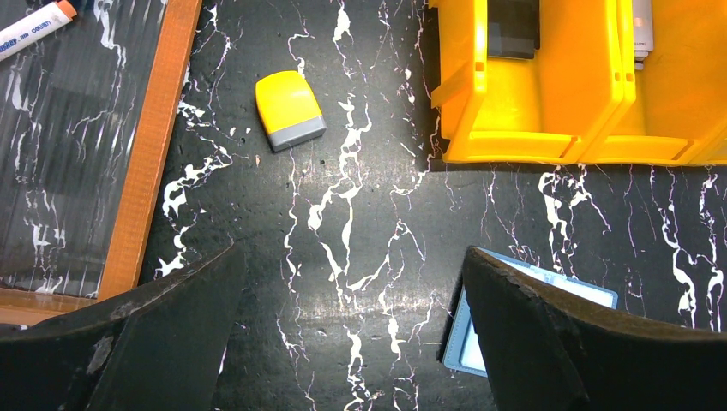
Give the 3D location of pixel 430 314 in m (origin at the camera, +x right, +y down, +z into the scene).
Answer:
(0.062, 0.089, 0.313)

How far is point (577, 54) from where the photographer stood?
0.297 meters

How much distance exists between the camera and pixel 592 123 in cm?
28.3

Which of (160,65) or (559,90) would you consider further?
(559,90)

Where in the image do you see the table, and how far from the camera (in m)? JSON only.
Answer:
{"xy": [343, 282], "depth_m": 0.298}

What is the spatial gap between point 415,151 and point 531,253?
142 millimetres

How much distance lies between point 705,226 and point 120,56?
0.563 m

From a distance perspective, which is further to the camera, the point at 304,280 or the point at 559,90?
the point at 559,90

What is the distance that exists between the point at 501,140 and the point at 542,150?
4.2 centimetres

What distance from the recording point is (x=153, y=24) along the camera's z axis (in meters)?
0.275

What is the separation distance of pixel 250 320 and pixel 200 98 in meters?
0.175

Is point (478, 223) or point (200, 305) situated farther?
point (478, 223)

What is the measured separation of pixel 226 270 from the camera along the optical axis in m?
0.130

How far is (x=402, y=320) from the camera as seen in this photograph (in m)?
0.307

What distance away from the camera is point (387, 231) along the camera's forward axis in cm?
30.8

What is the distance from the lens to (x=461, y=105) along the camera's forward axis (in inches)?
10.38

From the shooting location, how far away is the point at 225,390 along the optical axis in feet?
0.906

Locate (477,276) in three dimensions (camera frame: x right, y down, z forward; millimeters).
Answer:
(43, 24, 132)
